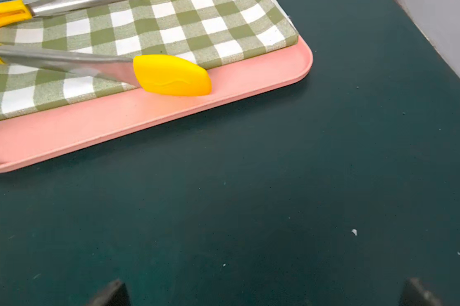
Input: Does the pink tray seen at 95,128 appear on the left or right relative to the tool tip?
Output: left
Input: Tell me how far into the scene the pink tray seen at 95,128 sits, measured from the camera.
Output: around 0.25 m
